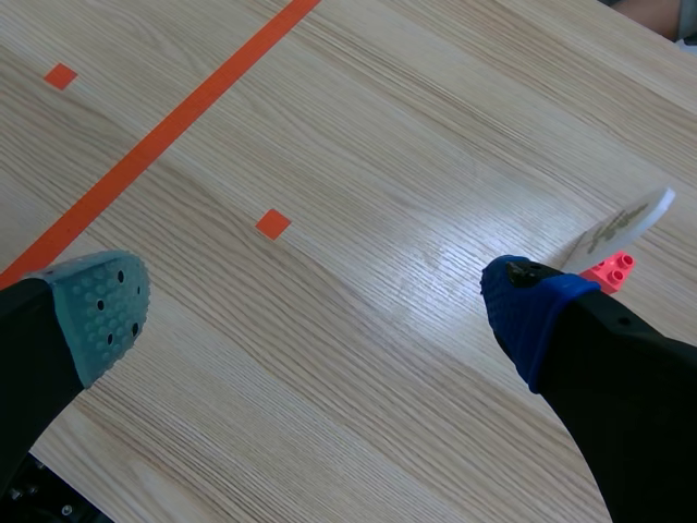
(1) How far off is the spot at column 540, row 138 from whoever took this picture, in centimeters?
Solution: 37 centimeters
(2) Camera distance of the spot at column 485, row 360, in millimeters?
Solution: 306 millimeters
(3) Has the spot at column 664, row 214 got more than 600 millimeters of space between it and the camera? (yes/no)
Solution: No
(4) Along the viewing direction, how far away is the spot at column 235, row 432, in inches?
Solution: 11 inches
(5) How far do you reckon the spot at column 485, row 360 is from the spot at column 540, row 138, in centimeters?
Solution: 20 centimeters
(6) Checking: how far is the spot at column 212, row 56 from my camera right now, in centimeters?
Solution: 37 centimeters
